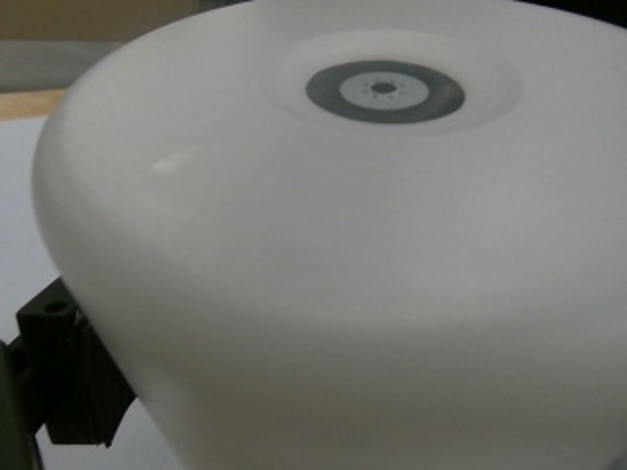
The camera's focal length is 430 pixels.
Operator: closer one? pixel 28,200 / pixel 20,75
(A) pixel 28,200
(B) pixel 20,75
Robot: (A) pixel 28,200
Operator: Pixel 355,339: more than 8 cm from the lens or not?
(A) Yes
(B) No
Robot: (B) No
Operator: How far off is pixel 14,81 from whoever took this picture?
(A) 69 cm
(B) 33 cm
(C) 143 cm
Robot: (C) 143 cm
Operator: distance from camera to pixel 12,326?
(A) 10 cm
(B) 7 cm
(C) 14 cm
(D) 19 cm
Robot: (D) 19 cm
